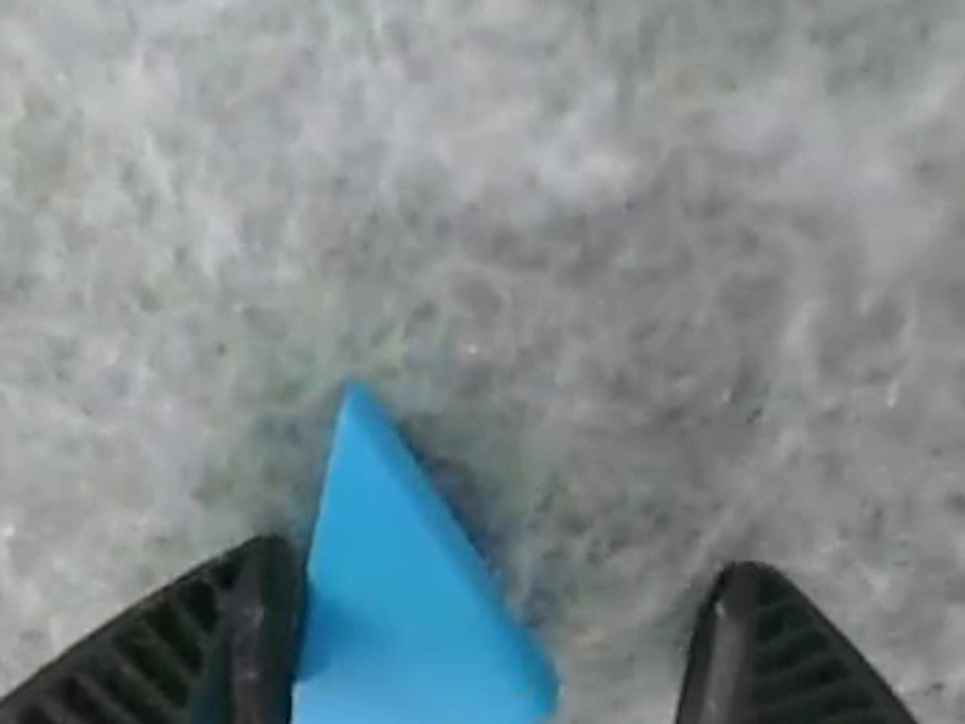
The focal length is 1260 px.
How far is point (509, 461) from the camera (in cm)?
11.6
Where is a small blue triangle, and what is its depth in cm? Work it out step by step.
Location: (396, 618)
Edge pixels: (307, 613), (548, 664)
Size in pixels = √((548 - 307)² + (664 - 613)²) = 246 px
Real size ≈ 2.2 cm
Depth = focal length · real size / size in pixels = 1260 · 2.2 / 246 = 11.3 cm
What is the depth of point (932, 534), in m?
0.118
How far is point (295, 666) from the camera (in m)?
0.119
